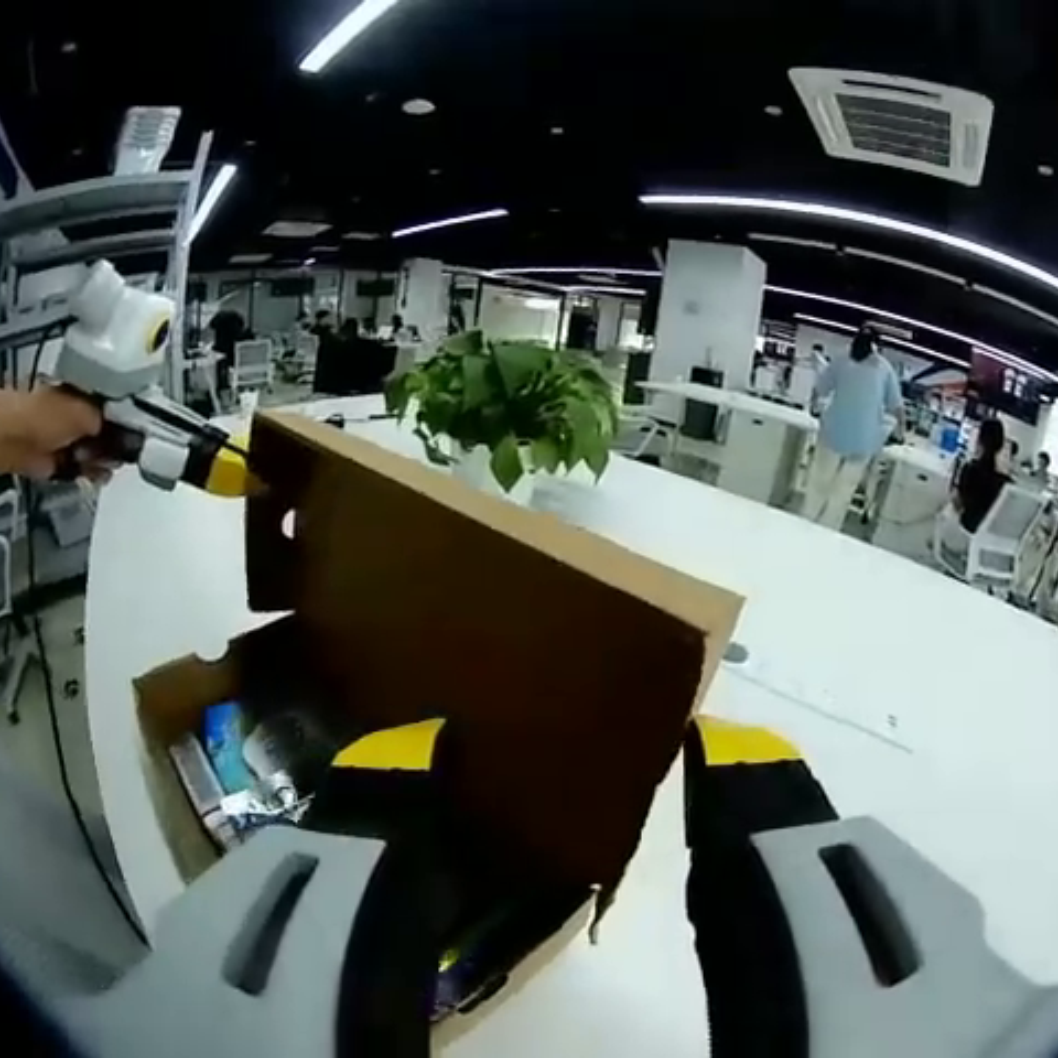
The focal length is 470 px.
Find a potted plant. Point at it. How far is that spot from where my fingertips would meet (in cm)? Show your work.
Where the fingertips would meet: at (603, 710), depth ≈ 12.8 cm
Potted plant: at (521, 408), depth ≈ 63.7 cm
Forward = object depth - fingertip depth = 63.7 - 12.8 = 50.9 cm
Right of the fingertips ≈ -7.2 cm
Down from the fingertips ≈ -21.2 cm
Straight-line distance = √(forward² + right² + down²) = √(50.9² + (-7.2)² + (-21.2)²) = 55.6 cm
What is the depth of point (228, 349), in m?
4.191
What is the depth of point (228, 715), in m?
0.263
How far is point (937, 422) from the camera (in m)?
4.079
